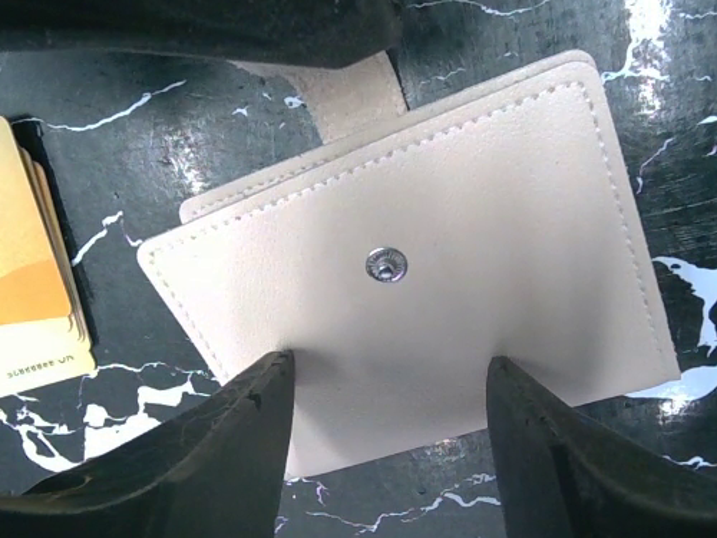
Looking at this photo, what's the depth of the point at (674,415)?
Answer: 0.149m
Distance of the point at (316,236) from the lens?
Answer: 0.136m
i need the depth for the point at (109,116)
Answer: 0.160m
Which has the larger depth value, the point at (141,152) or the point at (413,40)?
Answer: The point at (141,152)
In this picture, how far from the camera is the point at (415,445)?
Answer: 0.154m
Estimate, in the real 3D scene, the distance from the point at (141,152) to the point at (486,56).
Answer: 0.088m
